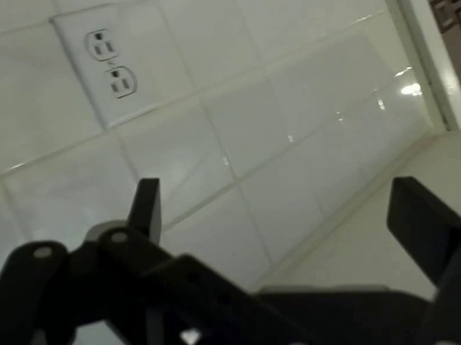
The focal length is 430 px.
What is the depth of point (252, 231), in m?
0.53
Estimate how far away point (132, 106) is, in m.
0.46
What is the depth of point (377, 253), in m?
0.51
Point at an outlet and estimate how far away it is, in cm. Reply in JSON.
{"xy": [117, 87], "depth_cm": 44.8}
